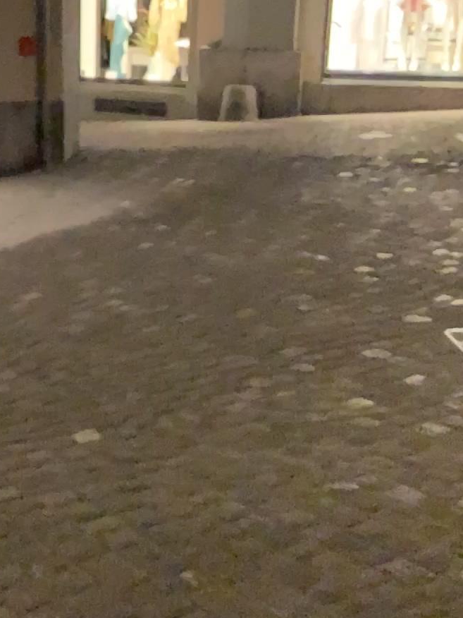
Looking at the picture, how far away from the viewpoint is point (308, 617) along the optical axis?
2.37 metres

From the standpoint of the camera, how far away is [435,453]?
127 inches

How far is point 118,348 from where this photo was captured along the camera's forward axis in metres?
4.27

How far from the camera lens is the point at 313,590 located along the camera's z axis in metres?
2.48

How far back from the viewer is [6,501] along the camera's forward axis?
2965 millimetres

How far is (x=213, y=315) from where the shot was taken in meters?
4.63

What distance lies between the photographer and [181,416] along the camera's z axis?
355cm

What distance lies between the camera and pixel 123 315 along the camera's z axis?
4682mm

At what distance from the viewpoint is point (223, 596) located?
2.46 metres
